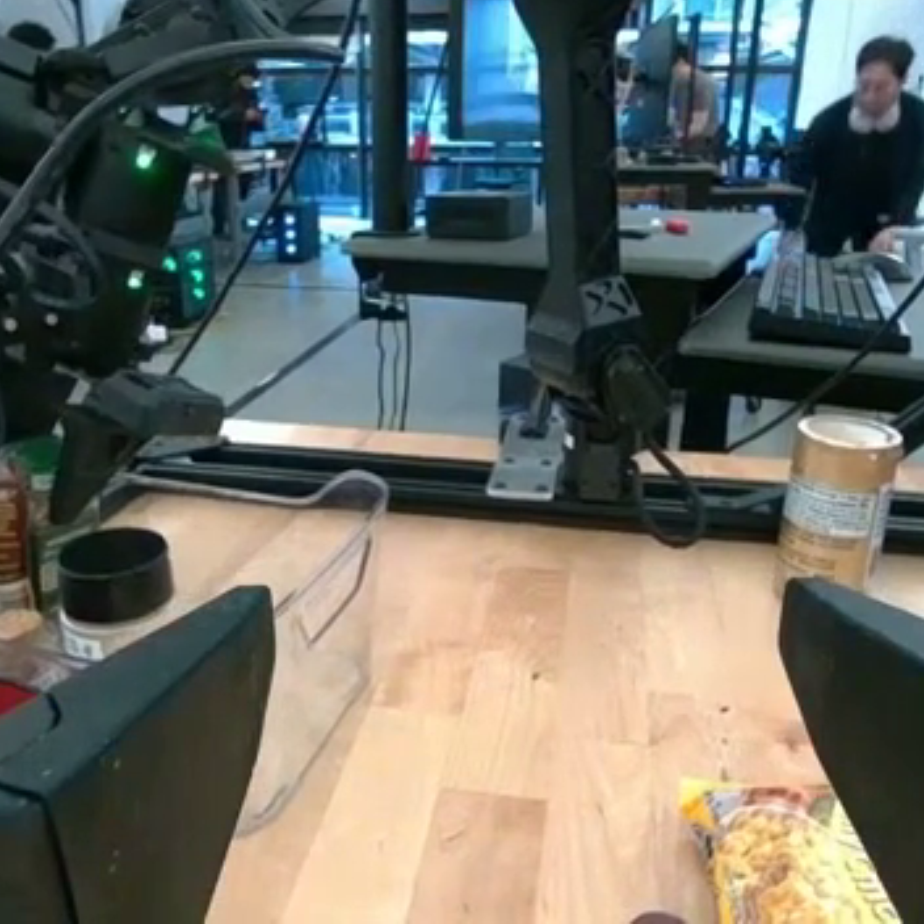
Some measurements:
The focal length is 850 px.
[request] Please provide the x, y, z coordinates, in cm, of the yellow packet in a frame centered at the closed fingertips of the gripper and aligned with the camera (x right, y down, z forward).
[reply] 10.9, 12.2, 17.7
